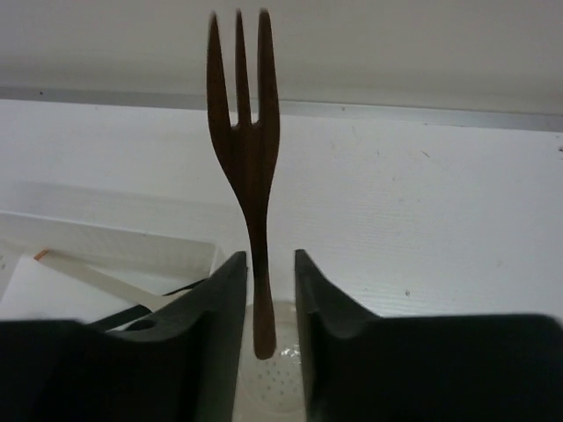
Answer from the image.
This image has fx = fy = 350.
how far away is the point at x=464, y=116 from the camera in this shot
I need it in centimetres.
35.6
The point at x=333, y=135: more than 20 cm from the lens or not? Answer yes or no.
yes
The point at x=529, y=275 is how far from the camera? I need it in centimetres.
28.5
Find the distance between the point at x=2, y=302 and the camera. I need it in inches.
11.1
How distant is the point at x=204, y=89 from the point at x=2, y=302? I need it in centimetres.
27.0
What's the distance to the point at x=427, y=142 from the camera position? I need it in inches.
13.3
